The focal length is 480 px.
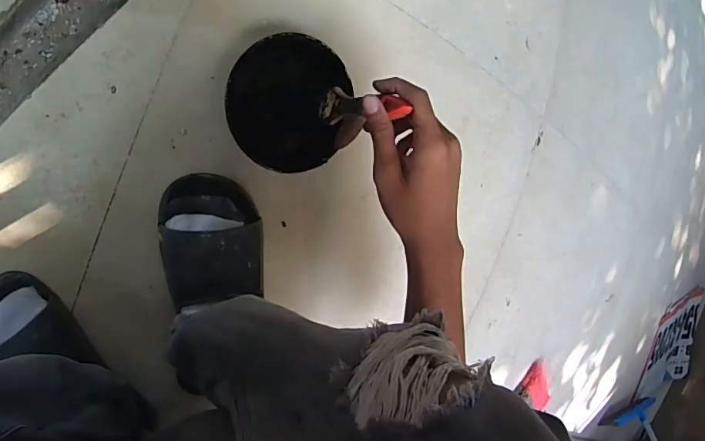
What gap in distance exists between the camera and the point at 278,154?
484 millimetres

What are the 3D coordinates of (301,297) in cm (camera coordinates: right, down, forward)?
(-6.3, 9.9, 60.8)

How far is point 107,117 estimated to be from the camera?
429 millimetres

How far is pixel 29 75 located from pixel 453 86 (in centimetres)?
55.7

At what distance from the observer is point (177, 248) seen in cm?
45.9

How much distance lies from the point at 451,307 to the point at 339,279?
24.4cm

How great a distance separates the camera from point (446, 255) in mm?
390

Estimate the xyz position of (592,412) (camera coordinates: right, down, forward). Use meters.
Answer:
(0.809, 0.602, 1.291)

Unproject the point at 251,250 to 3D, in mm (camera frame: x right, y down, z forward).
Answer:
(-108, 33, 500)

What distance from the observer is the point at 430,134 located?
13.84 inches

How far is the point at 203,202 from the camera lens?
0.46 m

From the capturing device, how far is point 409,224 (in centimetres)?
38.1

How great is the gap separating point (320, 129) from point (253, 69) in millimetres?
97

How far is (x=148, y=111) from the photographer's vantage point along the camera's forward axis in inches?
17.76

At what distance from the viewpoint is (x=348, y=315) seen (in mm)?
644

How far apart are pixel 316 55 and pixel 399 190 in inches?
7.84
